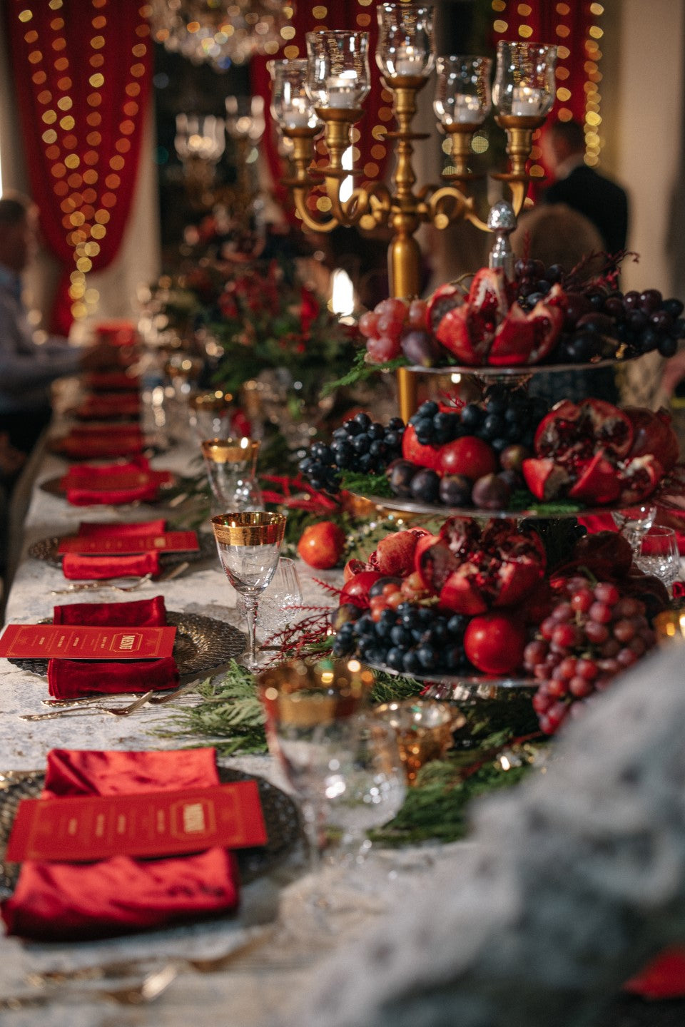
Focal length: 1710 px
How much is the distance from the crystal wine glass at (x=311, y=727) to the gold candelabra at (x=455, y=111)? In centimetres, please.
116.0
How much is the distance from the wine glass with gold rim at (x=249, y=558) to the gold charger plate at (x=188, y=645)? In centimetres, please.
19.3
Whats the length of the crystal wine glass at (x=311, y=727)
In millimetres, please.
177
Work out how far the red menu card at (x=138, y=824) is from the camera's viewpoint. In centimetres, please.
160.4
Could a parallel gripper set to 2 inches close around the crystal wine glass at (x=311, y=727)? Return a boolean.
False
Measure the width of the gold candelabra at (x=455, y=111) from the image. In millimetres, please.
360
